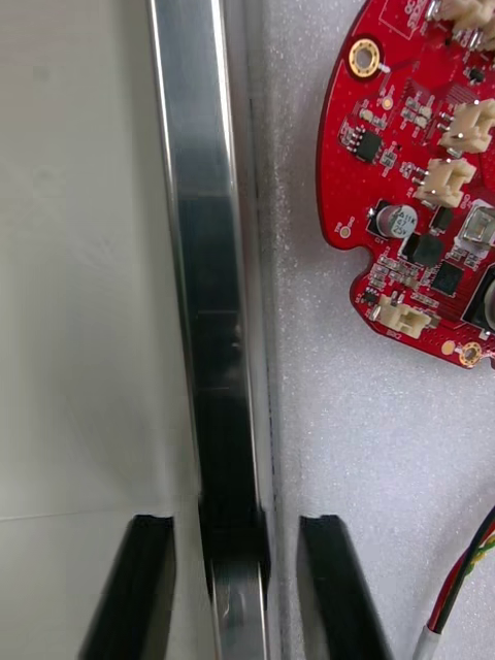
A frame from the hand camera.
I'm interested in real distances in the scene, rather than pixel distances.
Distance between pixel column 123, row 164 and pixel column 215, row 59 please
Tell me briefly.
3.8 centimeters
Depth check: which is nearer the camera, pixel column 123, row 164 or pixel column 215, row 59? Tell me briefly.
Pixel column 215, row 59.
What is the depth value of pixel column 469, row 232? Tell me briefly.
The depth is 8.6 centimeters.
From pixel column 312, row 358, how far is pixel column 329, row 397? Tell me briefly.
That's roughly 1.2 centimeters.
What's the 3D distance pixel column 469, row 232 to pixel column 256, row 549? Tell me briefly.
8.0 centimeters or so.
